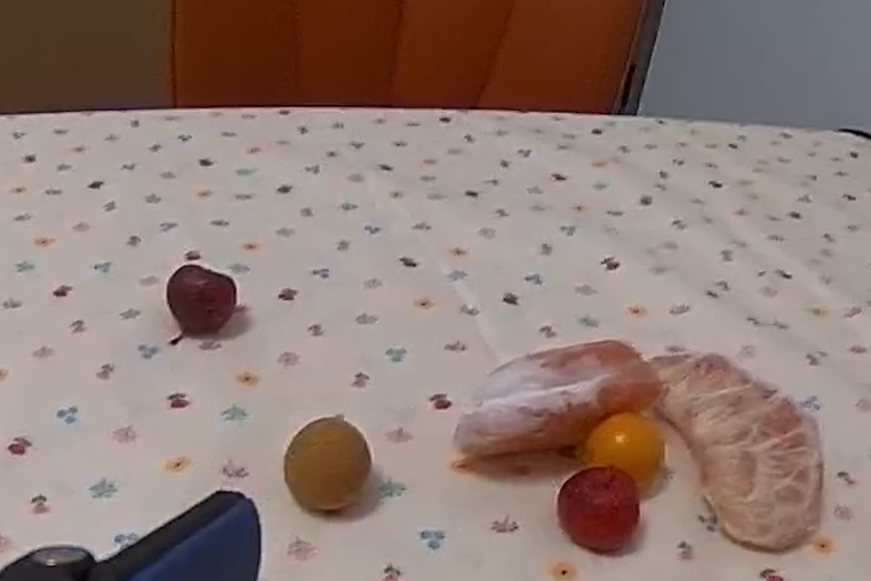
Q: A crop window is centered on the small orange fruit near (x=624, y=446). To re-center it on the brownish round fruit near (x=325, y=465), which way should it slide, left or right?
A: left
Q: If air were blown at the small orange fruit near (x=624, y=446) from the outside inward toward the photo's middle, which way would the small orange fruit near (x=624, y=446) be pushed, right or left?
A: left
